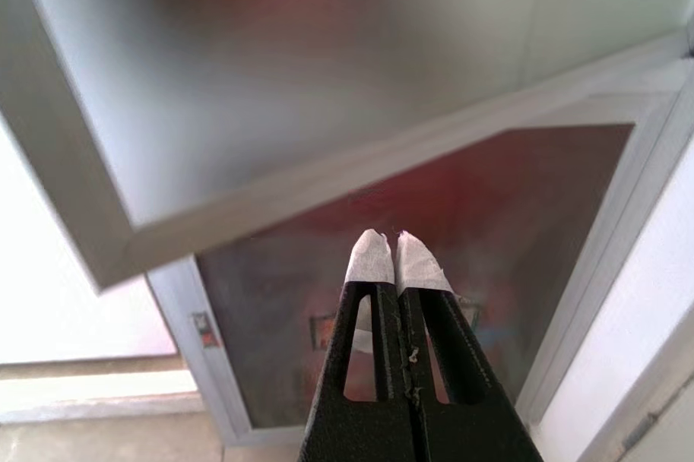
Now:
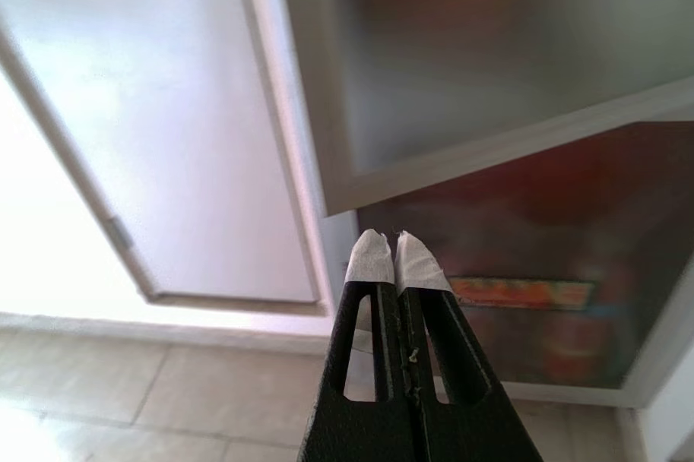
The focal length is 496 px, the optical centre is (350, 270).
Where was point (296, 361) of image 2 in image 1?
[162, 424]
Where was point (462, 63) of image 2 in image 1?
[278, 49]
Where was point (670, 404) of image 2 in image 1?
[562, 418]
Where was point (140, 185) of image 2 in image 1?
out of view
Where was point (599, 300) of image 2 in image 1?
[484, 324]
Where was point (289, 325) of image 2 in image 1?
[149, 384]
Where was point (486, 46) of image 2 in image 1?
[310, 24]
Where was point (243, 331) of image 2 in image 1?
[92, 398]
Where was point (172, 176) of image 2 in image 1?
out of view
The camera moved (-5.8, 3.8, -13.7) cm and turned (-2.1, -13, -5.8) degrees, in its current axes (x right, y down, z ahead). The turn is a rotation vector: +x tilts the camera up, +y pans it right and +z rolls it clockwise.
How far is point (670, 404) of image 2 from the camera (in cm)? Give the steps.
Match in image 1: (562, 418)
Lens distortion: small
Corrected for the turn = (562, 418) rotated by (2.1, 13, 5.8) degrees = (690, 446)
Shift in y = 446 − 404 = 42 px
Pixels from centre = 446 − 270 = 176 px
Depth = (focal length × move down − pixels from centre × move ahead) / shift = (496 × 3.8 − 176 × (-13.7)) / 42 = (1884.8 − (-2411.2)) / 42 = 4296 / 42 = 102.3 cm
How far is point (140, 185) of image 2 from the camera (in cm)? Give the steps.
Match in image 1: out of view, so can't triangulate
Depth by eye ≈ 118.8 cm
